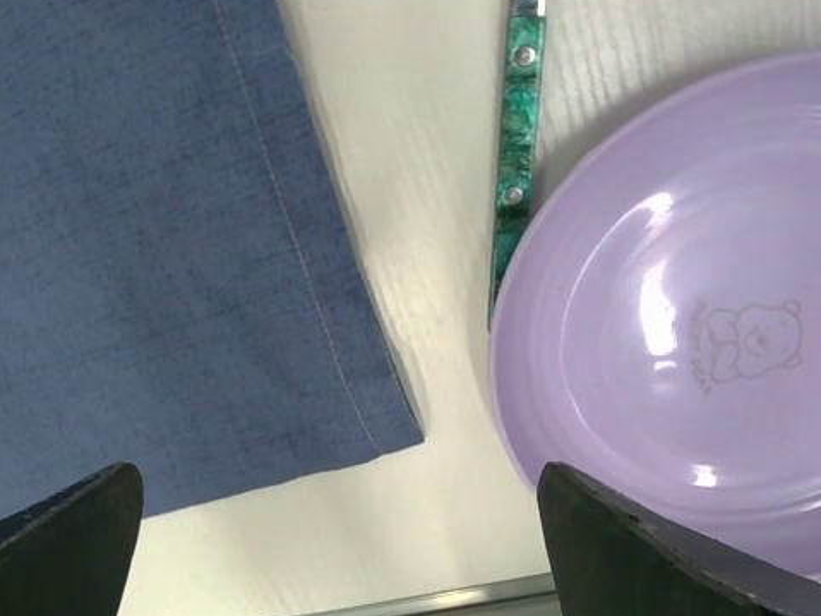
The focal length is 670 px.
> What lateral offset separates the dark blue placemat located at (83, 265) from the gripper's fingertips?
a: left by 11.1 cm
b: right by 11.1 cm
a
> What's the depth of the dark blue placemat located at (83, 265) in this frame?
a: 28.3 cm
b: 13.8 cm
a
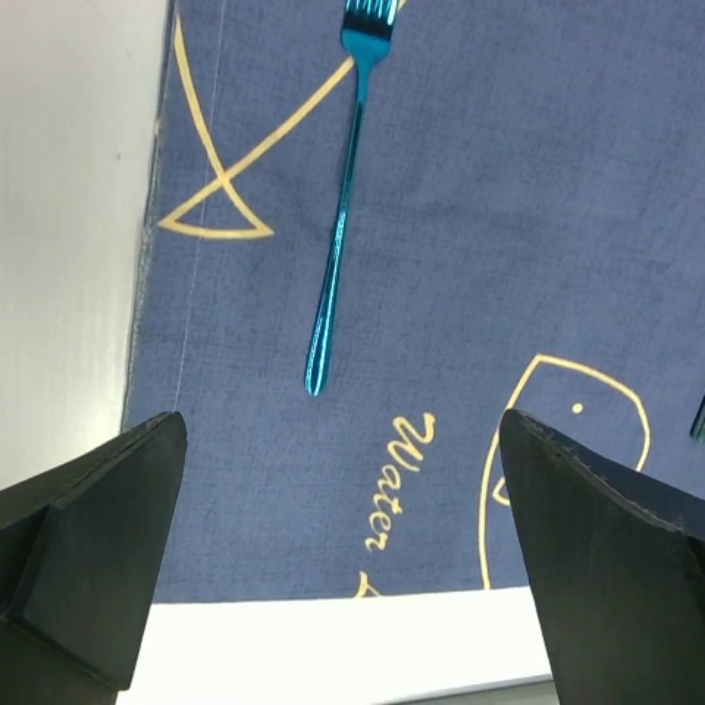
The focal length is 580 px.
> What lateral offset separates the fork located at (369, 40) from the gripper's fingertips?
right by 1.2 cm
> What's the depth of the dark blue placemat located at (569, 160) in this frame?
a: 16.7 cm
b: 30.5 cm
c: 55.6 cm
b
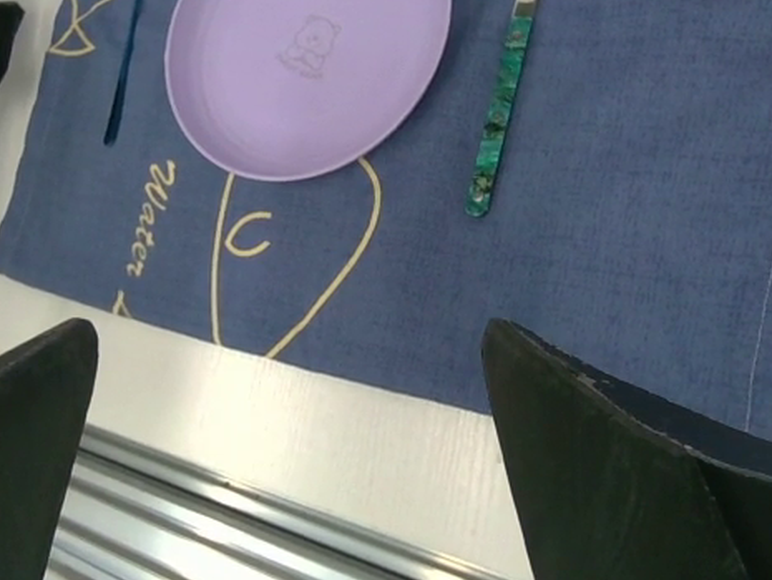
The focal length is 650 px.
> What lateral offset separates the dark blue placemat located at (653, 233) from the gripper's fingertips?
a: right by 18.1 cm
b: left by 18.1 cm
a
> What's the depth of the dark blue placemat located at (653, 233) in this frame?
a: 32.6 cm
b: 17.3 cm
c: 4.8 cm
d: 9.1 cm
a
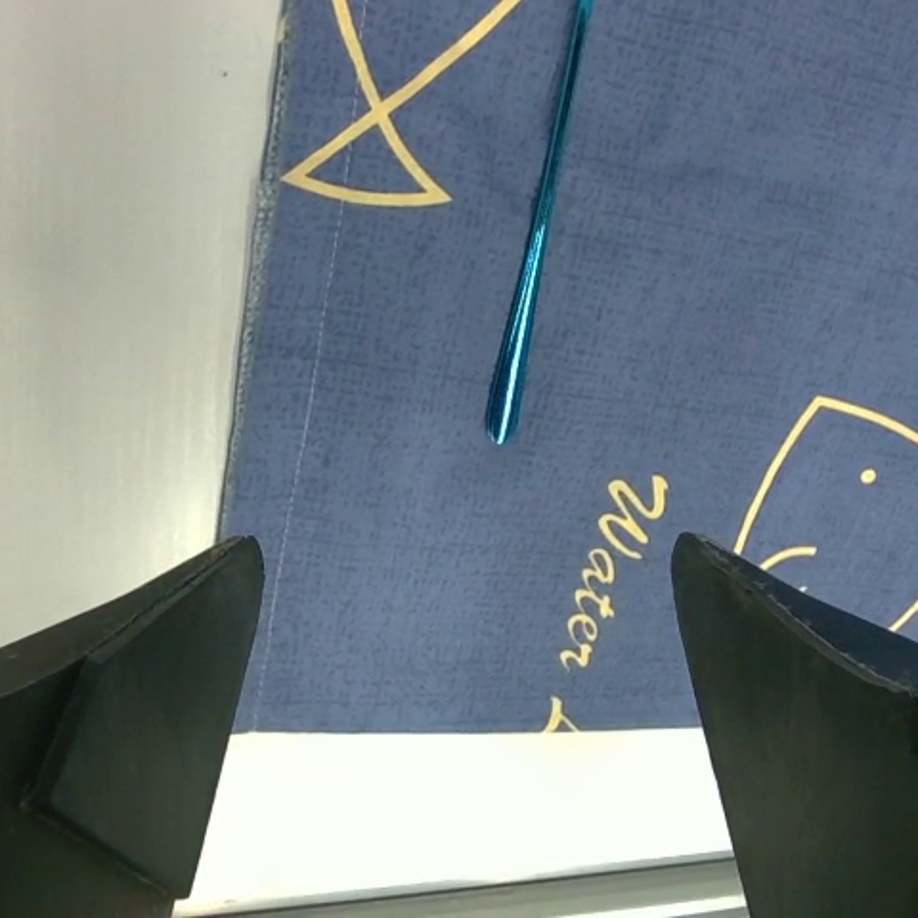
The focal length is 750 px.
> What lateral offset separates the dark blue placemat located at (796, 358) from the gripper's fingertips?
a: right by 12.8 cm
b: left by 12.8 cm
a
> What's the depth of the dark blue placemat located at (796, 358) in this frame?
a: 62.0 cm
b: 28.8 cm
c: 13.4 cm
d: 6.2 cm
b
